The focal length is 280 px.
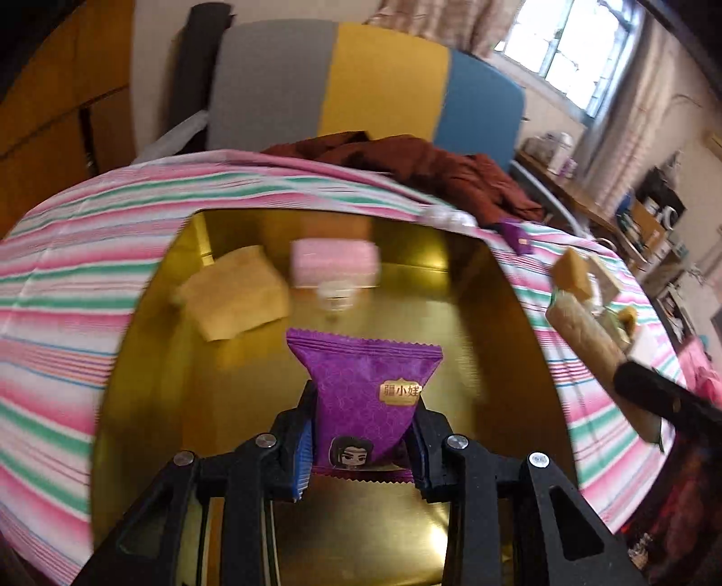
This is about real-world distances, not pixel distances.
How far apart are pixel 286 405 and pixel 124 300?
184 millimetres

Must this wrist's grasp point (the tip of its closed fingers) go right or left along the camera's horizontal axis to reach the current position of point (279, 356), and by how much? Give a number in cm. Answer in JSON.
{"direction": "left", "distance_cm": 5.6}

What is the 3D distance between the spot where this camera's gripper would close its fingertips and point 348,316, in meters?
0.10

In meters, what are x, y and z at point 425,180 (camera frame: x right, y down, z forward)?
(0.100, -0.205, 0.377)

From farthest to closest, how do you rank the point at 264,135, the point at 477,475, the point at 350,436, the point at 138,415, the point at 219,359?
the point at 264,135 > the point at 219,359 > the point at 138,415 > the point at 350,436 > the point at 477,475

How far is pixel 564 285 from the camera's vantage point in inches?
12.59

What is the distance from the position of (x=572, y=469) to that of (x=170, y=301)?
307 millimetres

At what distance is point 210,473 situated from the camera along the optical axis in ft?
0.21

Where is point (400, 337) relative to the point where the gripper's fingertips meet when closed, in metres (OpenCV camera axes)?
(0.033, -0.017, 0.090)

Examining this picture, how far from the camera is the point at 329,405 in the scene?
0.09 m

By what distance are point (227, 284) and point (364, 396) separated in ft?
0.45

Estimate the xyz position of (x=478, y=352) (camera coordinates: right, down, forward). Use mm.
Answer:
(105, 33, 228)

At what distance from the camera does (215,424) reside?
0.15 m

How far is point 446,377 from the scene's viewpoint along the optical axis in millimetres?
207

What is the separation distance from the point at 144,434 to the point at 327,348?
5.75 inches

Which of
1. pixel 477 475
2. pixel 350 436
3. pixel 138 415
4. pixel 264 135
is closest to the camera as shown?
pixel 477 475

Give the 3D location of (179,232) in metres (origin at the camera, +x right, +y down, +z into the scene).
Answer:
(-0.140, -0.065, 0.176)

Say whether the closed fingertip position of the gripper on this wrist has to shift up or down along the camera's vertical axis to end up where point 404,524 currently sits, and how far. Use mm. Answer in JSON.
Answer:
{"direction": "down", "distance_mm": 95}

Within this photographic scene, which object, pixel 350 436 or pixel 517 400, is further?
pixel 517 400

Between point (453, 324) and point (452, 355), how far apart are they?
33 millimetres

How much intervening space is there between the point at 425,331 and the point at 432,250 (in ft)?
0.27

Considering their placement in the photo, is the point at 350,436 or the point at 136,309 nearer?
the point at 350,436

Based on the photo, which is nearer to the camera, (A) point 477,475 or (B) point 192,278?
(A) point 477,475

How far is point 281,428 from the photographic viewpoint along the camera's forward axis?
0.279 ft

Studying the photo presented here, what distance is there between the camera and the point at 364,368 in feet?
0.31

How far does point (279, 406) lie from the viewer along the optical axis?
0.554 ft

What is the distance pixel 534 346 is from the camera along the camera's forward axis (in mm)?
178
